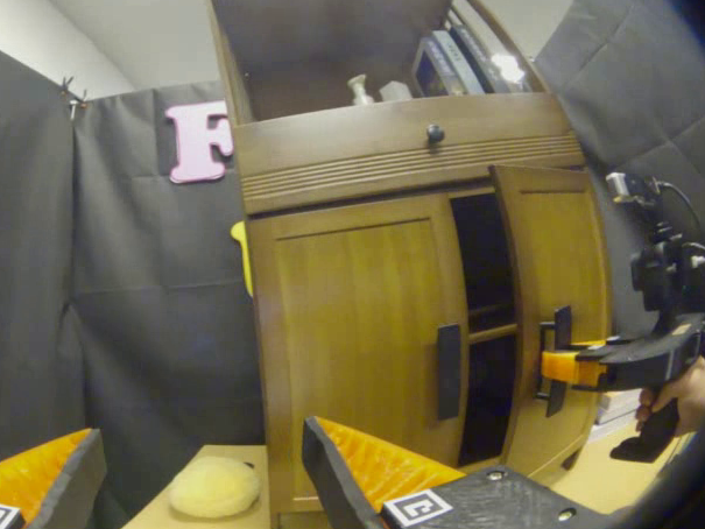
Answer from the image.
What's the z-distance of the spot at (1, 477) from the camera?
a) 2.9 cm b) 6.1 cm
b
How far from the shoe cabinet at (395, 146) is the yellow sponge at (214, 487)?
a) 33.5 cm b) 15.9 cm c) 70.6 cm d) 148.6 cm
c
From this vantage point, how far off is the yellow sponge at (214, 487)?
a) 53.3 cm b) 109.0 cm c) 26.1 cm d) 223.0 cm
a
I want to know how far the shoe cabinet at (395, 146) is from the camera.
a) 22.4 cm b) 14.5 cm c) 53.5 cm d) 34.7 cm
c
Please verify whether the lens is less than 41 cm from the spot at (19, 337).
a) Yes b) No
b
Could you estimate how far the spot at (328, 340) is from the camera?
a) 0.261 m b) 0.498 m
b
